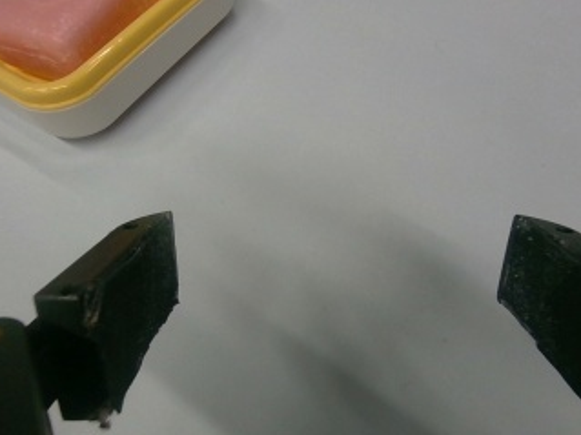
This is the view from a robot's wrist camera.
Q: how far away is the surface at column 179, row 219 from the camera in this shot
Tell me briefly.
A: Close to 17.4 cm.
Q: Of the two, the surface at column 75, row 330 and the surface at column 48, row 55, which one is farther back? Tell me briefly.
A: The surface at column 48, row 55 is the more distant one.
Q: How far away does the surface at column 130, row 312 sit from the point where this was shot? Tell me briefly.
A: Looks like 7.5 cm.
Q: Depth reading at the surface at column 288, row 82? Tell me briefly.
A: 20.9 cm or so.
